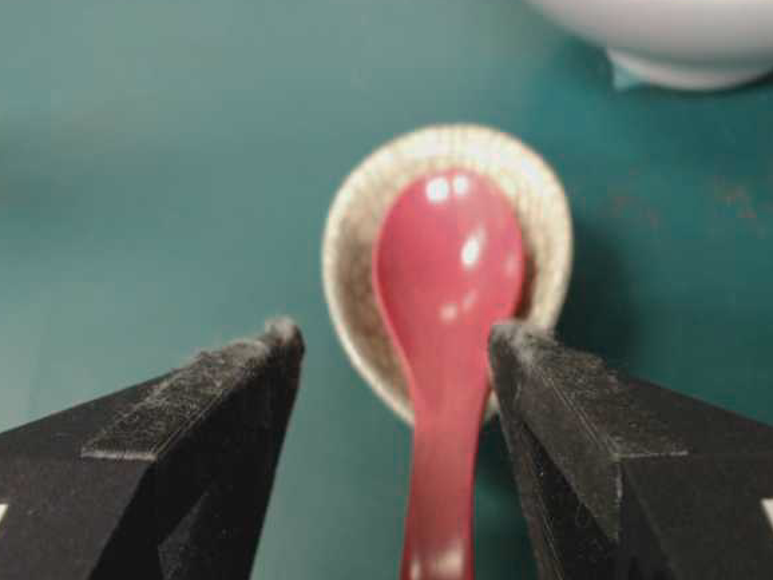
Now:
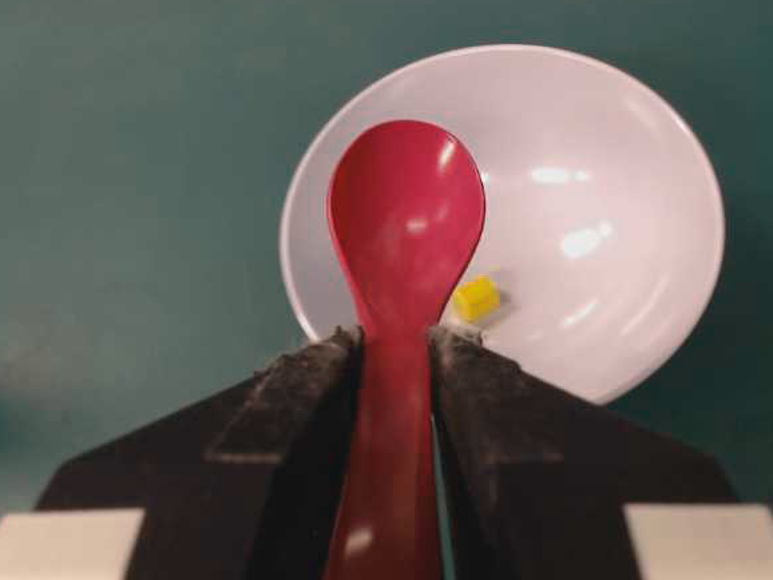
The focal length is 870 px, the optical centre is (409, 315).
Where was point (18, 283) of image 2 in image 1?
[106, 41]
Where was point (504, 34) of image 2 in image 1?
out of view
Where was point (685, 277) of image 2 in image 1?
out of view
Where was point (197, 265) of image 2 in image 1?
[321, 9]
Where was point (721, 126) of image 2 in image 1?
out of view
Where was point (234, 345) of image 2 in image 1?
[371, 77]
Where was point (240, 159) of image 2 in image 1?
out of view
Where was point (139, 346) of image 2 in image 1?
[253, 87]
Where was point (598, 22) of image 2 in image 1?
out of view
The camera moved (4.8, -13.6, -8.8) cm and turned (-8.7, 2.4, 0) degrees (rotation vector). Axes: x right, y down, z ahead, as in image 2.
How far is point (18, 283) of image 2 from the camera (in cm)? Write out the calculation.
Same point in image 1: (106, 41)
Lens distortion: small
Without the rotation = (106, 41) rotated by (8.7, -2.4, 0) degrees = (44, -119)
Parallax in y = -119 - 283 = -402 px
Pixels from centre = -119 - 315 = -434 px
Depth = (focal length * move down - pixels from centre * move ahead) / parallax = (870 * (-13.6) - (-434) * (-8.8)) / (-402) = (-11832 - 3819.2) / (-402) = -15651.2 / (-402) = 38.9 cm
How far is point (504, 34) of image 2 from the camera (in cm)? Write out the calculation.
Same point in image 1: out of view, so can't triangulate
Depth: about 41.6 cm
